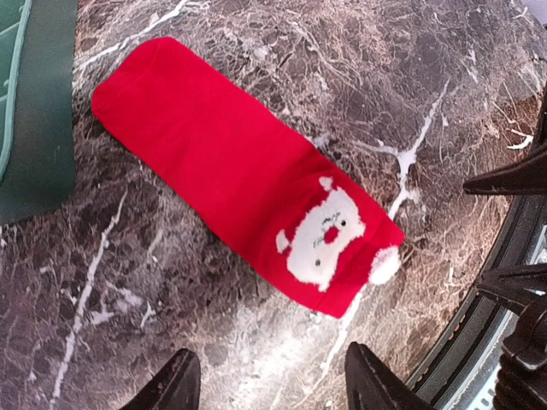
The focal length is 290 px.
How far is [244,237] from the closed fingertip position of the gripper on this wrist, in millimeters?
89

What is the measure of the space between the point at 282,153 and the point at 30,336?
0.762ft

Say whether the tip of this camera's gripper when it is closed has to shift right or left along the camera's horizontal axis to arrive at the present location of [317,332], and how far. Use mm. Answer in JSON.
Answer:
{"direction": "right", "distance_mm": 31}

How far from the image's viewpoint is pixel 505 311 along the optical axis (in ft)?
0.628

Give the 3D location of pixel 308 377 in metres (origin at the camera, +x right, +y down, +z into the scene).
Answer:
(0.028, 0.116, 0.175)

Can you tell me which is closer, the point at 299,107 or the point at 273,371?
the point at 273,371

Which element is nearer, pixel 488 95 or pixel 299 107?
pixel 299 107

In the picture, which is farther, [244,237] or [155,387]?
[244,237]

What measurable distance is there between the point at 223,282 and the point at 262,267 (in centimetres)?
2.8

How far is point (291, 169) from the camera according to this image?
0.580 ft

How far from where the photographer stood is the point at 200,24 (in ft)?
0.644

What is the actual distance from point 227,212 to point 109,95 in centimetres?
11.7

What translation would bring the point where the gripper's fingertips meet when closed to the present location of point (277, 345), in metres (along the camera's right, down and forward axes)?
(0.005, 0.038, 0.085)

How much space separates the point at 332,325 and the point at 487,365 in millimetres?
165

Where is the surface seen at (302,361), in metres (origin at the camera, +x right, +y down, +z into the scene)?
(0.024, 0.103, 0.176)

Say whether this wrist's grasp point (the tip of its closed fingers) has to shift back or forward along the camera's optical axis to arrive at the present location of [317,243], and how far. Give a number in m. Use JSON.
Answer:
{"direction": "forward", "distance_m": 0.081}

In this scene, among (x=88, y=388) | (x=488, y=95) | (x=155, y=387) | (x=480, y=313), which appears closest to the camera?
(x=155, y=387)

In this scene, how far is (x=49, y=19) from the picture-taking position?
143mm

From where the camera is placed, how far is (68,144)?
0.164 metres

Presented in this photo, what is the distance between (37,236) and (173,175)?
117 millimetres

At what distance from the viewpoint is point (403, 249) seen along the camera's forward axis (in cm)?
19.0

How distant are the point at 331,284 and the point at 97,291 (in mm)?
154

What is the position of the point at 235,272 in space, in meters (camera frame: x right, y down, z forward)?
(-0.019, 0.041, 0.179)

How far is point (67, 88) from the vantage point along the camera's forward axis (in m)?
0.169

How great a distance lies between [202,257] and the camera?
0.178m

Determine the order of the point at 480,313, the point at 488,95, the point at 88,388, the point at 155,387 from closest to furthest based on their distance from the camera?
the point at 155,387
the point at 88,388
the point at 480,313
the point at 488,95

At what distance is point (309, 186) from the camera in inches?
6.93
